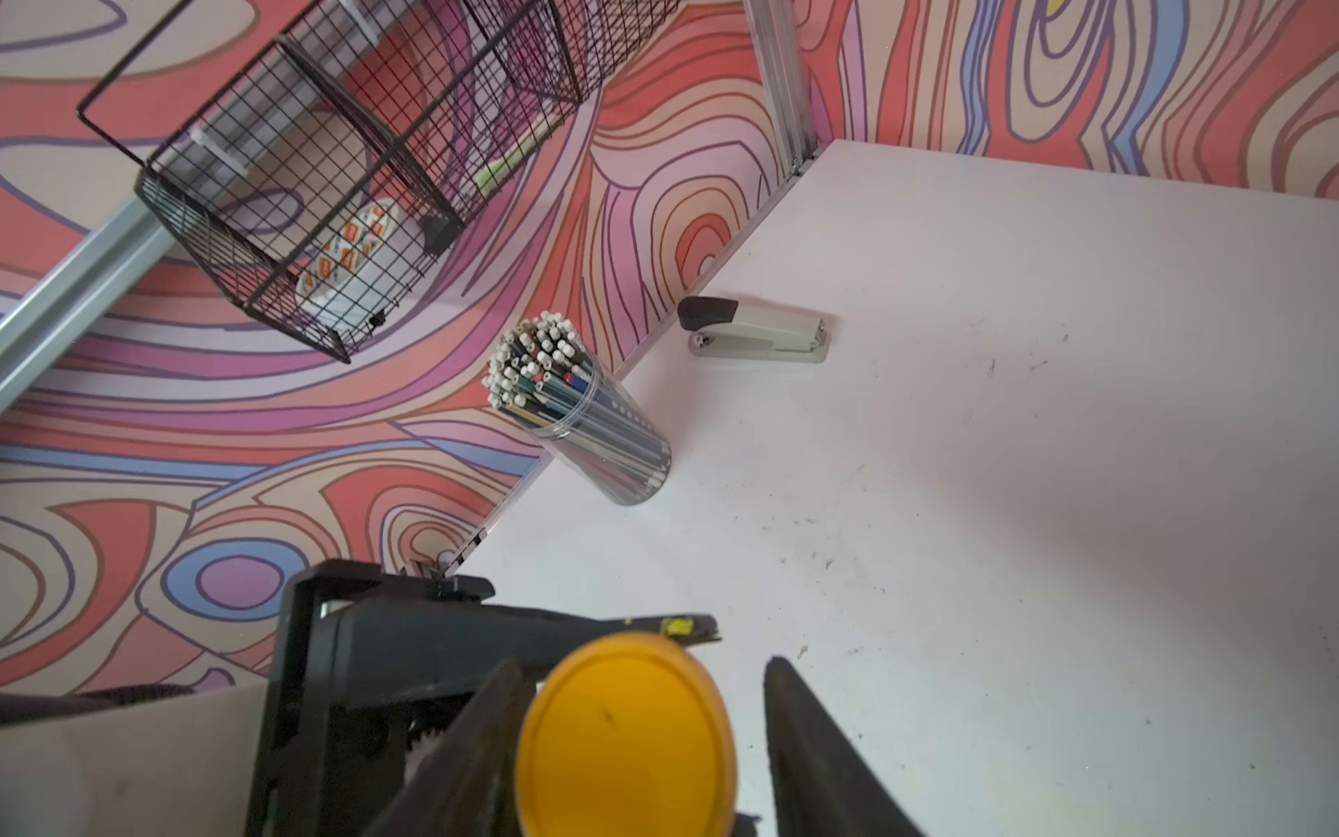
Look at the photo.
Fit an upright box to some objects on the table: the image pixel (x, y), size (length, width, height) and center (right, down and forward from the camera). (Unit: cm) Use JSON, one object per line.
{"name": "gray stapler", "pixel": [717, 327], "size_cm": [14.8, 3.3, 5.7], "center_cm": [8.1, -8.5, 48.7]}

